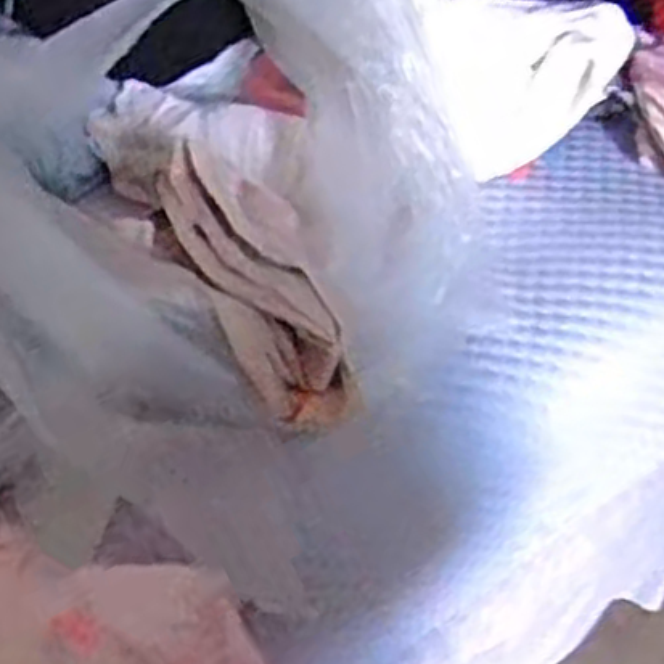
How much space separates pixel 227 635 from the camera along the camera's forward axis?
433mm

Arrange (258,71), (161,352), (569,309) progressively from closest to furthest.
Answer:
(161,352) → (569,309) → (258,71)

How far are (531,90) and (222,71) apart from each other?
0.781 feet

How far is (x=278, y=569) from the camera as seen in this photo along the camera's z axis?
0.58 meters

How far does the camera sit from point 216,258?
0.64 metres

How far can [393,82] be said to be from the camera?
2.309ft

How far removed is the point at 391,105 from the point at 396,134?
1.8 cm

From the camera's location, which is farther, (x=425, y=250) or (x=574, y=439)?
(x=574, y=439)

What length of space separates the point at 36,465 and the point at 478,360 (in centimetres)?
31.6

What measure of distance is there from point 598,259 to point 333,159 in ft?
0.70

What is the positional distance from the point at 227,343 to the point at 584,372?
0.878 ft

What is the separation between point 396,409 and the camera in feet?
2.20

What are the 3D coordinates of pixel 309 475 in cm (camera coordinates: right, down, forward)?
(-1.3, 7.4, 60.8)

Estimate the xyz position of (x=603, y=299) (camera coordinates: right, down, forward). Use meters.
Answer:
(0.178, -0.023, 0.775)

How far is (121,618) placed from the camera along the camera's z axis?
41.4 cm

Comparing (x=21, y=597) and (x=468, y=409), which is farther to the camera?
(x=468, y=409)

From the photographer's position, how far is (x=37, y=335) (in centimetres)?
53.0

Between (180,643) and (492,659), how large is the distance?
0.51m

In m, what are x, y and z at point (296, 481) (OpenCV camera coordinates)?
(-0.019, 0.077, 0.603)

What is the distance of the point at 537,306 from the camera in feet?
2.52

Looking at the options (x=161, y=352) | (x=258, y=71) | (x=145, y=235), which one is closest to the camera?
(x=161, y=352)

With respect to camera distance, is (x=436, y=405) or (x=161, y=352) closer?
(x=161, y=352)

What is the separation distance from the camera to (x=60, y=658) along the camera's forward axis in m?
0.39
